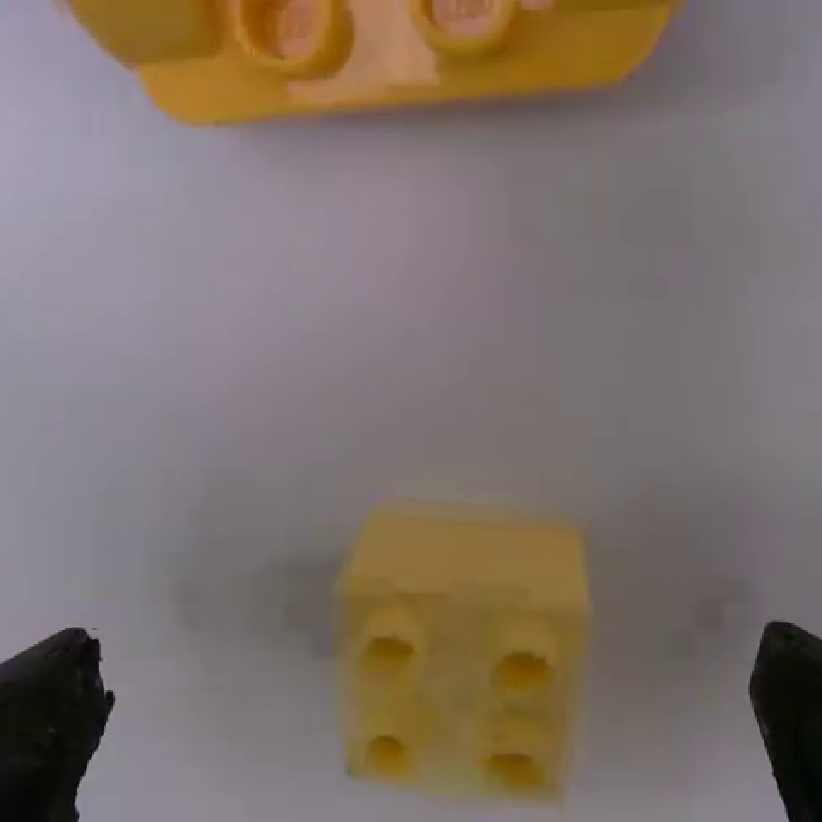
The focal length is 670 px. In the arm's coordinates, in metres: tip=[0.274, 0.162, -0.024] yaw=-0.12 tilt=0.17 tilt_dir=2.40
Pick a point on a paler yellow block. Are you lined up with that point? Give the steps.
Paler yellow block: at (461, 600)
Where the gripper would land: (428, 665)
Offset right in the image ~ 0.005 m
Offset up in the image ~ 0.018 m
Image right, in the arm's axes = (cos(yaw), sin(yaw)) = (cos(-0.12), sin(-0.12)) = (0.993, -0.120)
Image up, in the arm's axes = (-sin(yaw), cos(yaw)) = (0.120, 0.993)
Move = offset right * image right + offset up * image up = 0.005 * (0.993, -0.120) + 0.018 * (0.120, 0.993) = (0.007, 0.017) m
Target = tip + move = (0.274, 0.162) + (0.007, 0.017) = (0.281, 0.179) m
Distance to move = sqrt(0.007**2 + 0.017**2) = 0.018 m
Lined up (within 0.02 m)? 0.018 < 0.02, so yes
